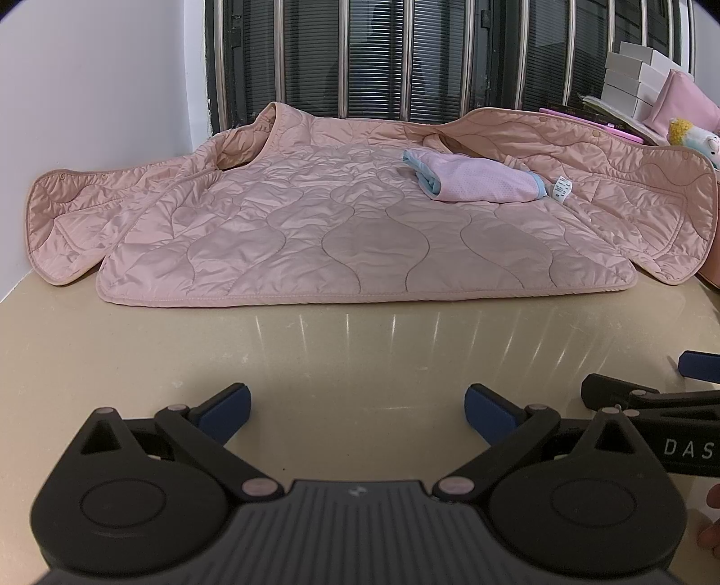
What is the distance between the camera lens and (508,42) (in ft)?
1.817

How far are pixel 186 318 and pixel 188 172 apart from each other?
28.2 cm

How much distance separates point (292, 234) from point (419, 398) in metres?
0.188

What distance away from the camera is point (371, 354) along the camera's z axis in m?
0.185

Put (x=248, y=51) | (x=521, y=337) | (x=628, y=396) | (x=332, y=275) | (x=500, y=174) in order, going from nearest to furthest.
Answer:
(x=628, y=396)
(x=521, y=337)
(x=332, y=275)
(x=500, y=174)
(x=248, y=51)

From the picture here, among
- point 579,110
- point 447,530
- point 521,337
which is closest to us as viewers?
point 447,530

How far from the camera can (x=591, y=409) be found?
0.144 meters

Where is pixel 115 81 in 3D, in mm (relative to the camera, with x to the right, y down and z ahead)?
(-434, -399, 373)

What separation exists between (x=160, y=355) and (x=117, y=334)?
2.03 inches

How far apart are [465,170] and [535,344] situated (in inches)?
9.74

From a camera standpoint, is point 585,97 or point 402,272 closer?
point 402,272

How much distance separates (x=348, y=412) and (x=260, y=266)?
13.6 centimetres

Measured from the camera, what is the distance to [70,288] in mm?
239

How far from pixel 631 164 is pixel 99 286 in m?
0.713

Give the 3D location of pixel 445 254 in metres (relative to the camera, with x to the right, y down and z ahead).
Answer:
(0.069, -0.043, 0.265)

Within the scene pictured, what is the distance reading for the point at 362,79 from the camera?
0.670 metres

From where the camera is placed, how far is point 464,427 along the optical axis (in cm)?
14.7

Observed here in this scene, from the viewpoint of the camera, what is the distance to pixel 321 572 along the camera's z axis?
37mm

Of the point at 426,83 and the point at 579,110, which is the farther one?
the point at 426,83

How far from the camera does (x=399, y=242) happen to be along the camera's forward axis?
0.907 ft

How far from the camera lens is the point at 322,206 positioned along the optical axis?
13.34 inches

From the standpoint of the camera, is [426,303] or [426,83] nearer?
[426,303]

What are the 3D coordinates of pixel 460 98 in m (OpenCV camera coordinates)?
(0.220, -0.457, 0.616)
